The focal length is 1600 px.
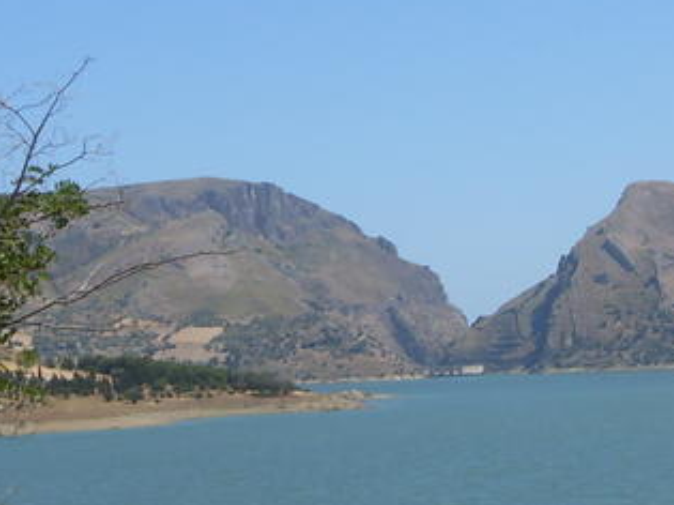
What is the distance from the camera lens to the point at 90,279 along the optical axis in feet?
32.9

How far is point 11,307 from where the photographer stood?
33.3 ft

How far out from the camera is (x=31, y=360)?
10.5 meters

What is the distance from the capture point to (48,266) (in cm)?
1007
